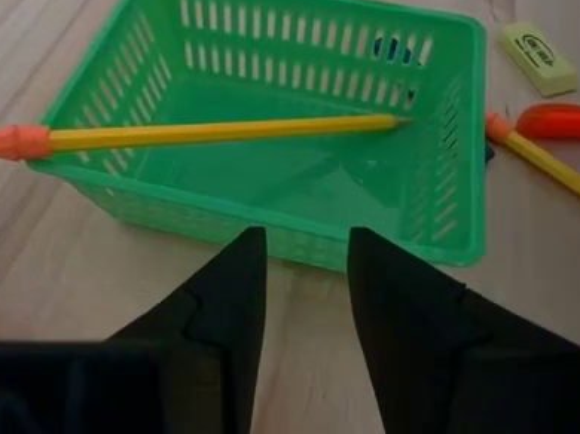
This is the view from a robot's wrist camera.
nearest to tool tip (the yellow pencil seen at (208,134) vs the yellow eraser seen at (536,55))	the yellow pencil
the green tray seen at (253,182) offset left or right	1.8 cm to the left
the green tray seen at (253,182) observed depth	22.1 cm
